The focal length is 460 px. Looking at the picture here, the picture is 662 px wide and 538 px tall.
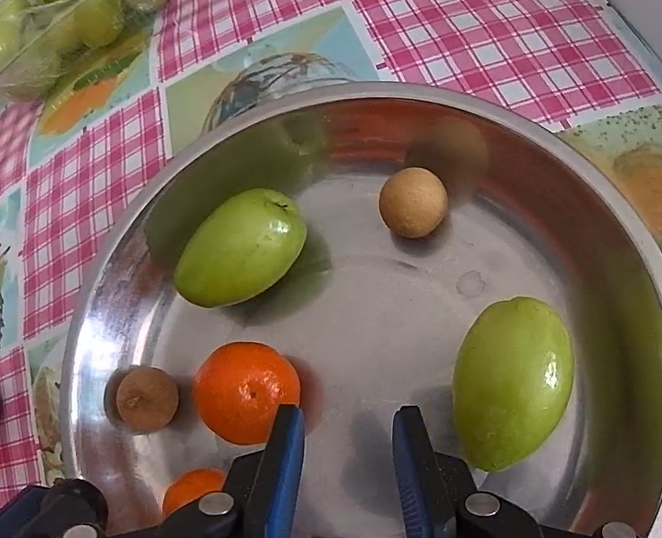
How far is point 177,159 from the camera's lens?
0.18 metres

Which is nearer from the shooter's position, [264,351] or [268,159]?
[264,351]

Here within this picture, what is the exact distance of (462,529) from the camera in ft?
0.23

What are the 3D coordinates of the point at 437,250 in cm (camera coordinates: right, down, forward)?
(4.1, -0.7, 17.1)

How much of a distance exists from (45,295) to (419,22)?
257 mm

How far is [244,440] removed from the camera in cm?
14.9

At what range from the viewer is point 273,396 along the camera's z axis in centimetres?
14.7

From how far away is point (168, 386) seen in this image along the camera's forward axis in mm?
171

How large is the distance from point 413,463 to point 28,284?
256 millimetres

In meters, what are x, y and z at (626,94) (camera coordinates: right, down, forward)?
(0.136, -0.084, 0.168)

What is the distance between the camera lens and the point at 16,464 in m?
0.20

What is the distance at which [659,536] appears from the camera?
0.293 feet

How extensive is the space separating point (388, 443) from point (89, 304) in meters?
0.13

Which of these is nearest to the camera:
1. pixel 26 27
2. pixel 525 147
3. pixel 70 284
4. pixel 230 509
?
pixel 230 509

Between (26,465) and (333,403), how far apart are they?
7.48 inches

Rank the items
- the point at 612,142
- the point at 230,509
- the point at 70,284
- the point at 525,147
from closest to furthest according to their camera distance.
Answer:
the point at 230,509 → the point at 525,147 → the point at 612,142 → the point at 70,284

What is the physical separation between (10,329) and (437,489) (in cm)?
26.9

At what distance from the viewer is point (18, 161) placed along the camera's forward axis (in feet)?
0.91

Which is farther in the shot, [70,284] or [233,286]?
[70,284]

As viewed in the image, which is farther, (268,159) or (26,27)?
(26,27)

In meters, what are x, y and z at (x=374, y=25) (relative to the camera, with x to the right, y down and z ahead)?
(0.023, -0.131, 0.217)

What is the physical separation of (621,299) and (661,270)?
0.02 m

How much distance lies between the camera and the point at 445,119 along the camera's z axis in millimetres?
158
